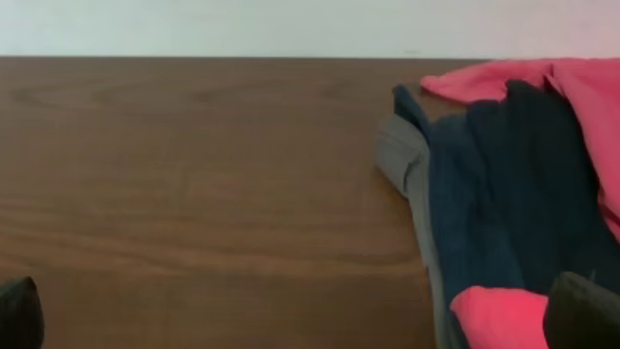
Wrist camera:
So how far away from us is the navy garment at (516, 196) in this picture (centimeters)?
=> The scene depth at the navy garment at (516, 196) is 36.1 cm.
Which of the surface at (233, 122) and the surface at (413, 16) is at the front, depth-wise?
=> Of the surface at (233, 122) and the surface at (413, 16), the one in front from the camera's view is the surface at (233, 122).
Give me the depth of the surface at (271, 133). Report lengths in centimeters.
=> By my estimate, the surface at (271, 133) is 46.4 cm from the camera.
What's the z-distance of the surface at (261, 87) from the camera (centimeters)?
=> From the lens, the surface at (261, 87) is about 53.8 cm away.
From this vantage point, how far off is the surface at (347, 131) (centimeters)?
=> In camera coordinates, the surface at (347, 131) has a depth of 46.7 cm.
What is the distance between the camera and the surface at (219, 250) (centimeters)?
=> Seen from the camera, the surface at (219, 250) lies at a depth of 34.5 cm.
